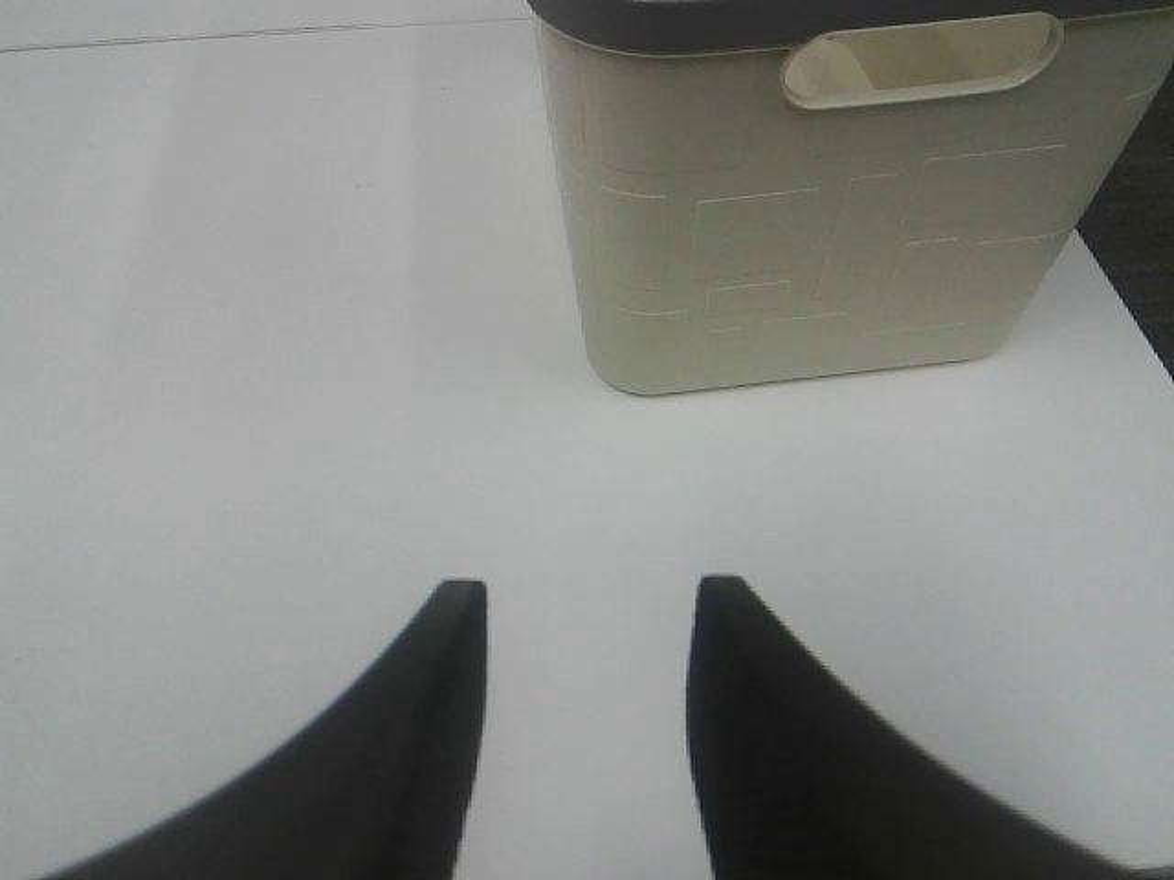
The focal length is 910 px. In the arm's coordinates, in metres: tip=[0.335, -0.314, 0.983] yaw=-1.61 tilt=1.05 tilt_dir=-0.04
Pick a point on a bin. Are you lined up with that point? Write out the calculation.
Bin: at (809, 187)
Where the gripper would land, going straight down: below the picture
Offset right in the picture ≈ 0.085 m
Offset up in the picture ≈ 0.224 m
Picture right, in the arm's axes = (cos(yaw), sin(yaw)) = (cos(-1.61), sin(-1.61)) = (-0.039, -0.999)
Picture up, in the arm's axes = (-sin(yaw), cos(yaw)) = (0.999, -0.039)
Move = offset right × picture right + offset up × picture up = 0.085 × (-0.039, -0.999) + 0.224 × (0.999, -0.039) = (0.220, -0.094) m
New position = tip + move = (0.335, -0.314) + (0.220, -0.094) = (0.555, -0.408) m
Distance to move = √(0.220² + (-0.094)²) = 0.239 m
Lined up (within 0.02 m)? 0.239 ≥ 0.02, so no
